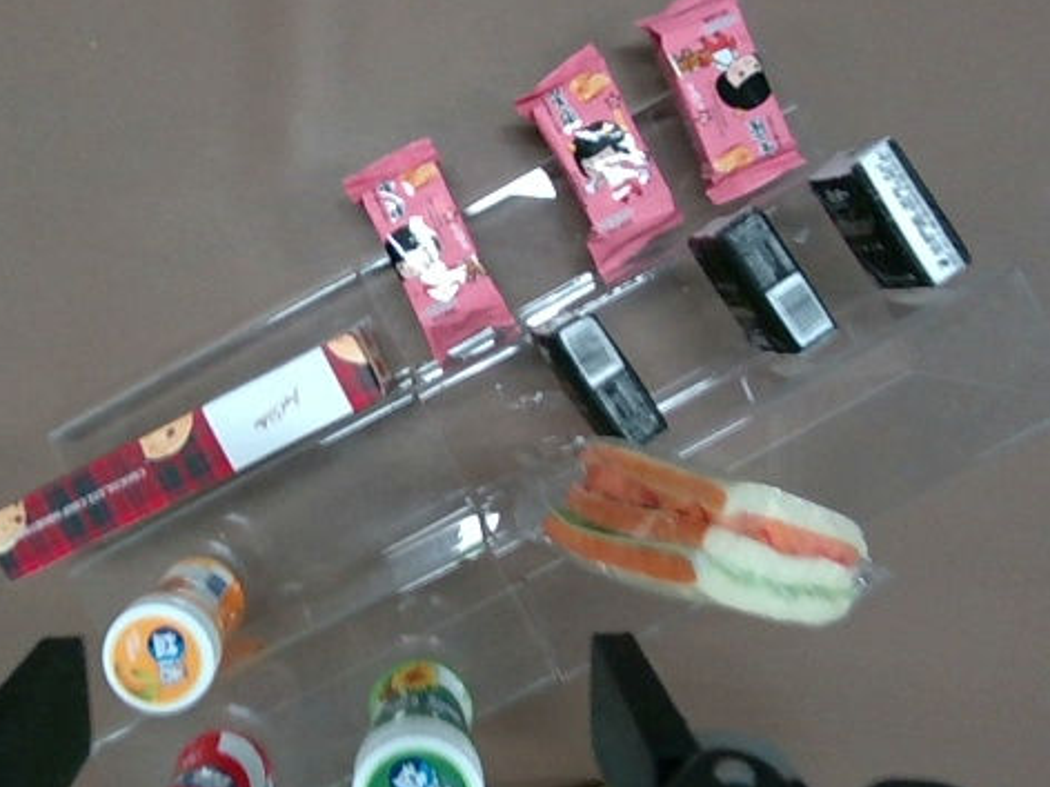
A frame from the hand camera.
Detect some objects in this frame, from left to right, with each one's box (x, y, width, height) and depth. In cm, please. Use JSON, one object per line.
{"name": "white bottle", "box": [102, 556, 145, 160], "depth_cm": 40.8}
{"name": "pink snack packet", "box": [343, 138, 173, 224], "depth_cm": 50.0}
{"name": "pink snack packet", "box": [516, 44, 167, 236], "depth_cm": 49.5}
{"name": "small black box", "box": [536, 316, 131, 129], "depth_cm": 42.4}
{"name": "wrapped sandwich", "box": [545, 440, 327, 185], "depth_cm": 33.1}
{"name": "small black box", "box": [690, 207, 146, 146], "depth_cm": 41.8}
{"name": "small black box", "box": [810, 138, 160, 151], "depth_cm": 41.8}

